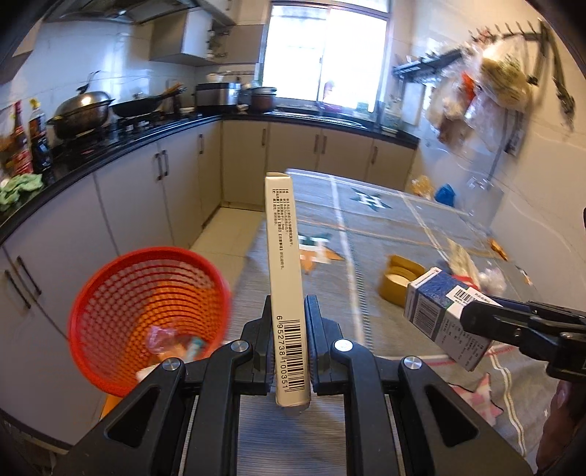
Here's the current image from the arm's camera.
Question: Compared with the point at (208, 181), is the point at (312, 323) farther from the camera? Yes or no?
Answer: no

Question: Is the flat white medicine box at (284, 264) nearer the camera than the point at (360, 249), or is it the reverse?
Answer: the flat white medicine box at (284, 264)

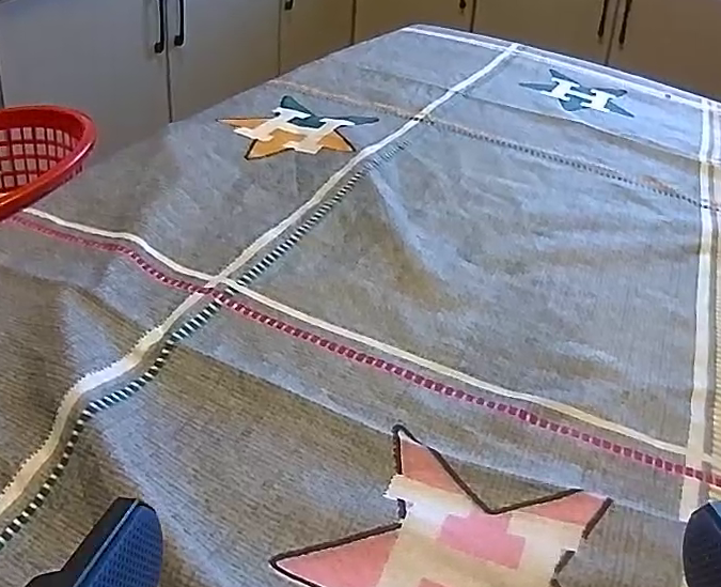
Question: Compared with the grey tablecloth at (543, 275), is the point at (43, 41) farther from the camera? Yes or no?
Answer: yes

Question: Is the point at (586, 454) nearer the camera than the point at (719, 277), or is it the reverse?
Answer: the point at (586, 454)

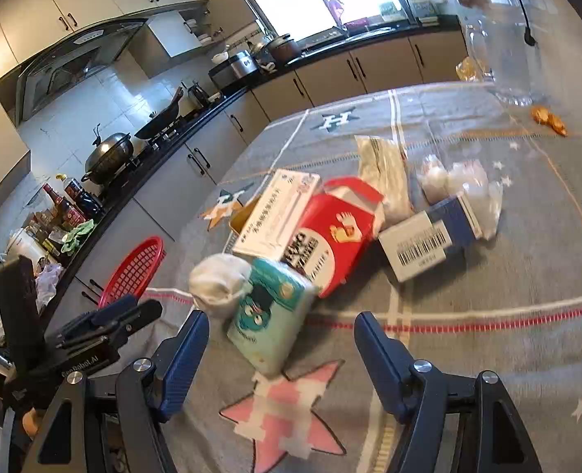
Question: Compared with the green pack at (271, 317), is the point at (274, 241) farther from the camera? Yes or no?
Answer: yes

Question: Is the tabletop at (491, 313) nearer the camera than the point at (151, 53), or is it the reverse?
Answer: the tabletop at (491, 313)

